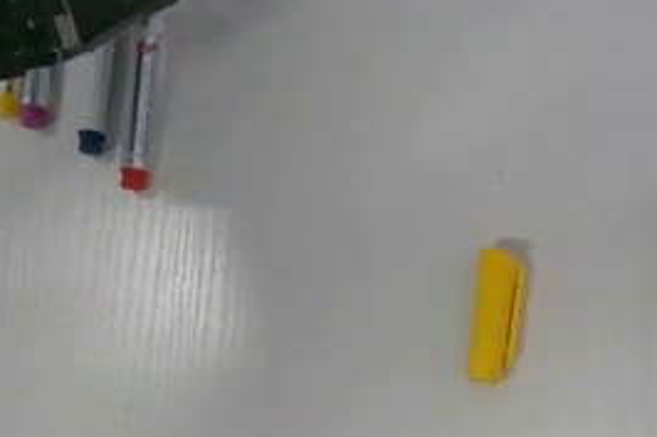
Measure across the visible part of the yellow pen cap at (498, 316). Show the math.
Real span ≈ 4.1 cm
Edge pixels: (492, 380), (505, 250)
Span in pixels = sqrt((505 - 492)^2 + (380 - 250)^2) = 131 px
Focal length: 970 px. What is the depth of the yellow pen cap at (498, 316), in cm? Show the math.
Distance from the camera = focal length * real span / span in pixels = 970 * 4.1 / 131 = 30.4 cm
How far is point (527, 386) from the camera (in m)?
0.302
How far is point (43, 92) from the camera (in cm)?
38.9
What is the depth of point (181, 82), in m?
0.368
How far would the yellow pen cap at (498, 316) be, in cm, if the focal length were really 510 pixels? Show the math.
Distance from the camera = focal length * real span / span in pixels = 510 * 4.1 / 131 = 16.0 cm
